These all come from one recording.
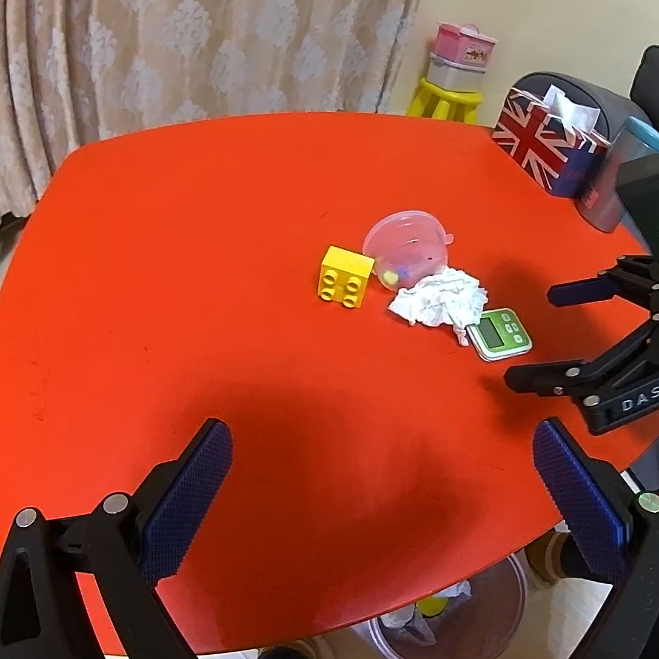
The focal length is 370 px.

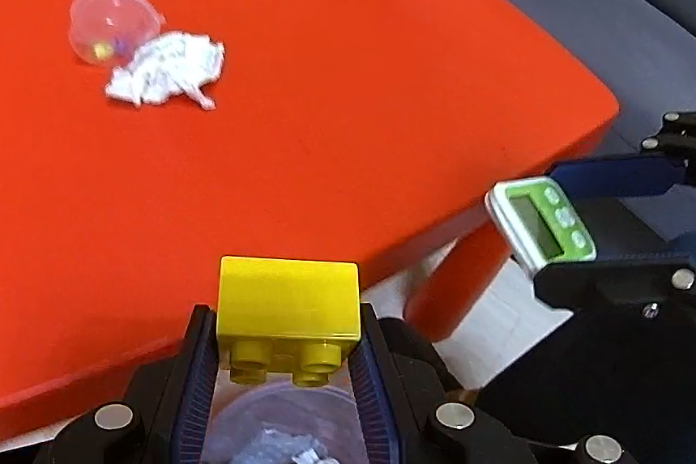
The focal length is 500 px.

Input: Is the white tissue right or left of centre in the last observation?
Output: Left.
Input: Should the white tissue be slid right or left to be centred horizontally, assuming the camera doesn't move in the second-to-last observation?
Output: Left.
